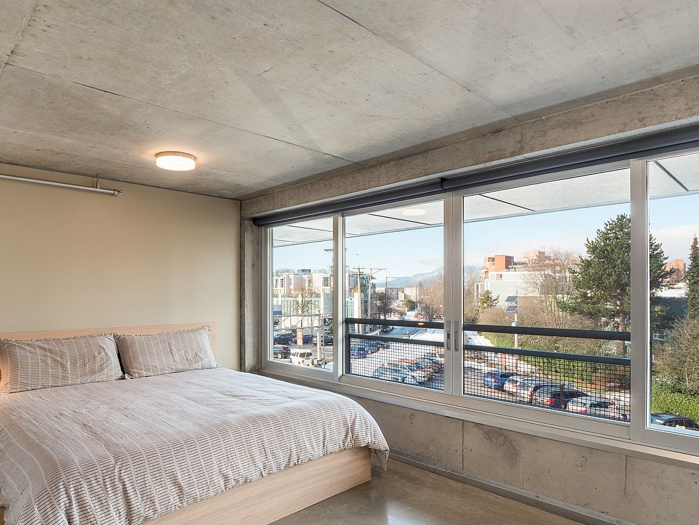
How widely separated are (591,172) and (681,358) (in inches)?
47.6

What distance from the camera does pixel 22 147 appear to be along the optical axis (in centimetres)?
335

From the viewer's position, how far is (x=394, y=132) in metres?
3.30

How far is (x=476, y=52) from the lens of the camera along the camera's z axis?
7.41 feet

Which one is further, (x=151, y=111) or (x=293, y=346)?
(x=293, y=346)

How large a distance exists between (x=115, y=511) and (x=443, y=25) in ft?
8.29

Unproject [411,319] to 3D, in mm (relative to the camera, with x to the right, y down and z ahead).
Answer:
(511, 492, 4060)

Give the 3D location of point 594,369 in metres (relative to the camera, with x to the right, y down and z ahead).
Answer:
(1.53, 0.68, 3.09)

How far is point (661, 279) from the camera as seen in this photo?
288 centimetres

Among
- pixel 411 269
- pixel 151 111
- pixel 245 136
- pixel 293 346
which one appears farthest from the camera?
pixel 293 346

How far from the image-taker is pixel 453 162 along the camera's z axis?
352 cm

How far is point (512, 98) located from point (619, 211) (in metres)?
0.99

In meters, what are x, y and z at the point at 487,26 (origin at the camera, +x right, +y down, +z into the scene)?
(0.55, -0.95, 2.05)

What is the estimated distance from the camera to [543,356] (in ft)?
10.9

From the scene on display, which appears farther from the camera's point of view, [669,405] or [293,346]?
[293,346]

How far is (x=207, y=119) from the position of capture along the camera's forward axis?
9.67 ft

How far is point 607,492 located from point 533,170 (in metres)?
2.03

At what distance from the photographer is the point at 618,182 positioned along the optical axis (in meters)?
3.10

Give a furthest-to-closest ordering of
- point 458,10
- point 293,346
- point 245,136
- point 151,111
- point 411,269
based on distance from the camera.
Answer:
point 293,346 > point 411,269 > point 245,136 > point 151,111 > point 458,10

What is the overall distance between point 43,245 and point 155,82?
7.64 feet

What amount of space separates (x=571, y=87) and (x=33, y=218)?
405cm

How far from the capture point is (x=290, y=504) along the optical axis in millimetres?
2862

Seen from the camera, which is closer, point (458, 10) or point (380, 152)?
point (458, 10)
